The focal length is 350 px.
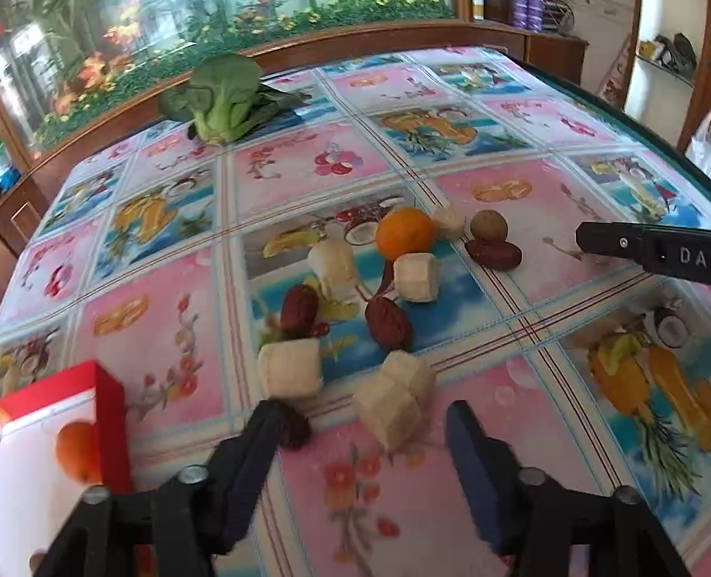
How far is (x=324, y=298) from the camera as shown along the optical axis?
19.3cm

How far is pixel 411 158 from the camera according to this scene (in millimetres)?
277

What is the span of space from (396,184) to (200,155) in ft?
0.779

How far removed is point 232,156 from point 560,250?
0.312 m

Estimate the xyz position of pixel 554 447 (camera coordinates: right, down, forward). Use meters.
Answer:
(0.088, 0.068, 0.123)

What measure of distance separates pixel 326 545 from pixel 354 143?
308mm

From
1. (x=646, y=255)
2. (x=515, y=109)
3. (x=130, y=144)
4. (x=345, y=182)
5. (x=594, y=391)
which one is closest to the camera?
(x=646, y=255)

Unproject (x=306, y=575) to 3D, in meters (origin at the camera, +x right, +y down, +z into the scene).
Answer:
(-0.020, 0.112, 0.102)

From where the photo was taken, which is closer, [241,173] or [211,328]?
[211,328]

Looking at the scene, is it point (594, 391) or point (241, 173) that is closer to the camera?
point (594, 391)

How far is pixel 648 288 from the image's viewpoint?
169 millimetres

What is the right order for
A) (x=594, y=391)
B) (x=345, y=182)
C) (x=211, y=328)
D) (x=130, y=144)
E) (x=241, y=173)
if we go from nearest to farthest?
(x=594, y=391) → (x=211, y=328) → (x=345, y=182) → (x=241, y=173) → (x=130, y=144)

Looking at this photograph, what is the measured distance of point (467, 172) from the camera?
0.257 metres

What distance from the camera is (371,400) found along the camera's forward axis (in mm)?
125

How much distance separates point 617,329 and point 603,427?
61 mm

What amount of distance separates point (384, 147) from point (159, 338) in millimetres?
239

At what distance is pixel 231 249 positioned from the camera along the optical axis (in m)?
0.230

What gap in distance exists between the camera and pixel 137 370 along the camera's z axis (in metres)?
0.177

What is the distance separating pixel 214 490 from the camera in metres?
0.067

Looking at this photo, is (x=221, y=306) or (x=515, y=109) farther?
(x=515, y=109)

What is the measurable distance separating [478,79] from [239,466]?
54.4 cm

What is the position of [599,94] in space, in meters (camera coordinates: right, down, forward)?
(1.006, -0.849, 1.024)

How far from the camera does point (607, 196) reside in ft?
0.760
